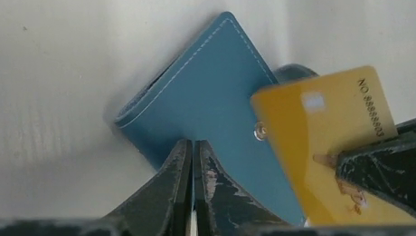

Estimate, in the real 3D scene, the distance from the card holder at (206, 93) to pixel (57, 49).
2.5 in
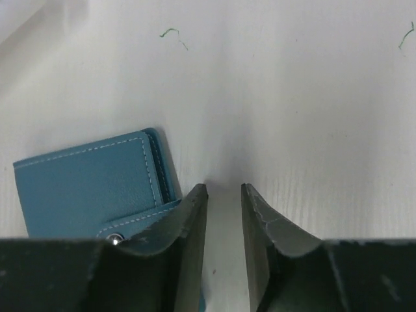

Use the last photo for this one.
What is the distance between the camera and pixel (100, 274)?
1.4 in
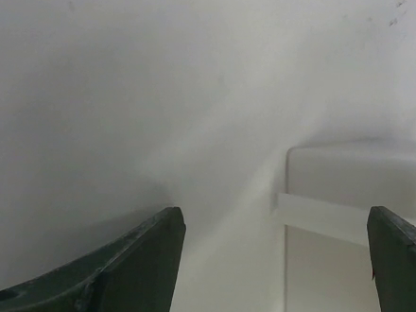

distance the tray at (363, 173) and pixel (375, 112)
3.7 in
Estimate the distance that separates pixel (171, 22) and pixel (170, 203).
2.6 in
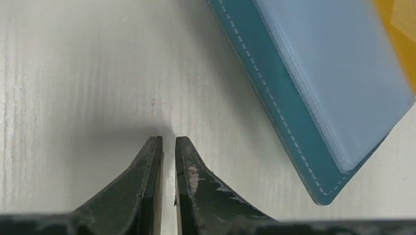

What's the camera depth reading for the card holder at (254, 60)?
5.4 in
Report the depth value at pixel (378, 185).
7.7 in
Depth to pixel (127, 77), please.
5.9 in
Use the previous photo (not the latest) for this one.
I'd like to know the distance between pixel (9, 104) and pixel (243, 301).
4.8 in
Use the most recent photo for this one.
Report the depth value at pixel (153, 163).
4.4 in
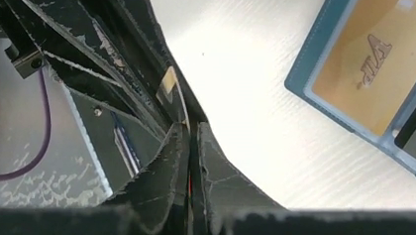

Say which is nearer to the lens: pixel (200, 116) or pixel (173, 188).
Pixel (173, 188)
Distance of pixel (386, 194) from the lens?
10.7 in
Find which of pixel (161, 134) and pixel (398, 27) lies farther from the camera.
Pixel (398, 27)
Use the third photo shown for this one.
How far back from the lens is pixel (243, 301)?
7.2 in
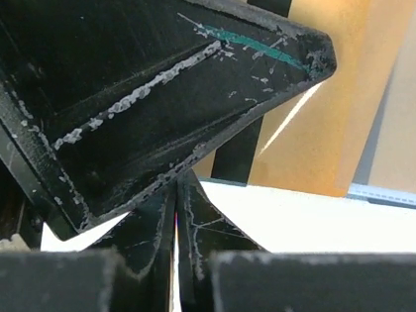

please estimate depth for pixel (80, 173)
3.8 in
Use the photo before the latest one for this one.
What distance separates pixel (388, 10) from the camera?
9.8 in
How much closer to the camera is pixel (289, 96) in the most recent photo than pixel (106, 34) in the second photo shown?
1.8 in
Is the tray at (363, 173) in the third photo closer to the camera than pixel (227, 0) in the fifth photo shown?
Yes
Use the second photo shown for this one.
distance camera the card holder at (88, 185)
5.8 in
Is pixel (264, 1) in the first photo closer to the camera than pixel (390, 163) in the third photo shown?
No
